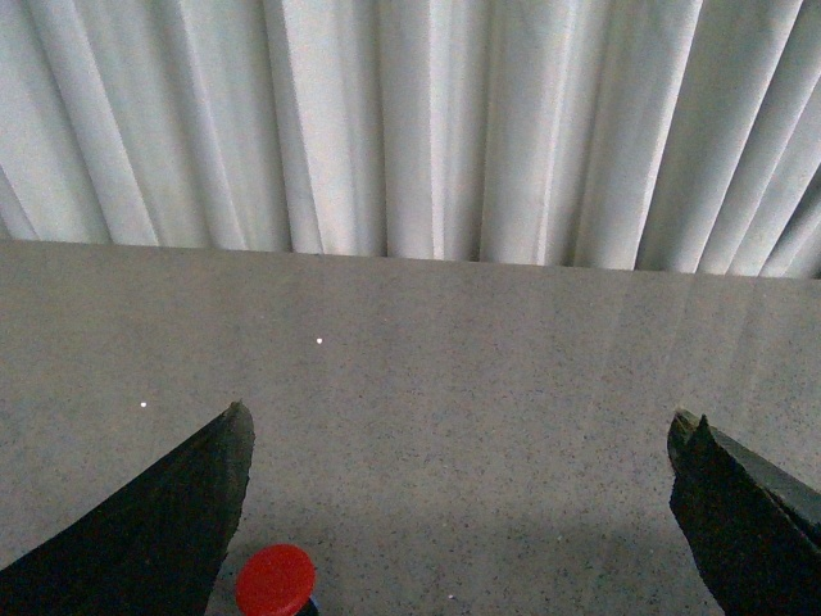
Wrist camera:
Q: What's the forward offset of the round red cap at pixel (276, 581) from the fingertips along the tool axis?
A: 0.072 metres
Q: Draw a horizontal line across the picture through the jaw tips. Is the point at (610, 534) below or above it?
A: below
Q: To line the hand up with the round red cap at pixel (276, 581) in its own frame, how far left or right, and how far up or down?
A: left 0.074 metres; down 0.166 metres
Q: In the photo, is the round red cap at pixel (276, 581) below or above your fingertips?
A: below
